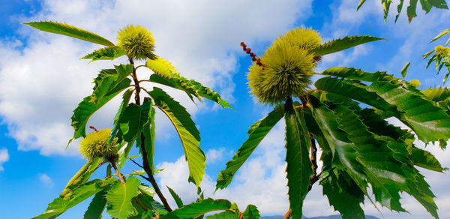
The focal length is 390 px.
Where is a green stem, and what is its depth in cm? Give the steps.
Pixel: (145, 150)
Edges: (130, 58), (167, 210)
Size in pixels = √((167 − 130)² + (210 − 58)²) = 156 px
Actual size ≈ 21.2 cm
Distance = focal length × actual size / size in pixels = 390 × 21.2 / 156 = 53.0 cm
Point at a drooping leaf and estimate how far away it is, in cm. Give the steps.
Pixel: (183, 133)
Edges: (160, 88), (202, 177)
Size in pixels = √((202 − 160)² + (177 − 88)²) = 98 px
Actual size ≈ 14.0 cm
Distance = focal length × actual size / size in pixels = 390 × 14.0 / 98 = 55.7 cm
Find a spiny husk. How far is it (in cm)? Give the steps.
Pixel: (285, 67)
Edges: (259, 100), (314, 31)
Size in pixels = √((314 − 259)² + (100 − 31)²) = 88 px
Actual size ≈ 10.0 cm
Distance = focal length × actual size / size in pixels = 390 × 10.0 / 88 = 44.3 cm
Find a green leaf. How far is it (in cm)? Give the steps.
Pixel: (374, 160)
Edges: (313, 103), (436, 216)
Size in pixels = √((436 − 313)² + (216 − 103)²) = 167 px
Actual size ≈ 15.5 cm
Distance = focal length × actual size / size in pixels = 390 × 15.5 / 167 = 36.2 cm
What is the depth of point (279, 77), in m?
0.430
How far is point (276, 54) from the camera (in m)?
0.433
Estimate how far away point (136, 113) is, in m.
0.529
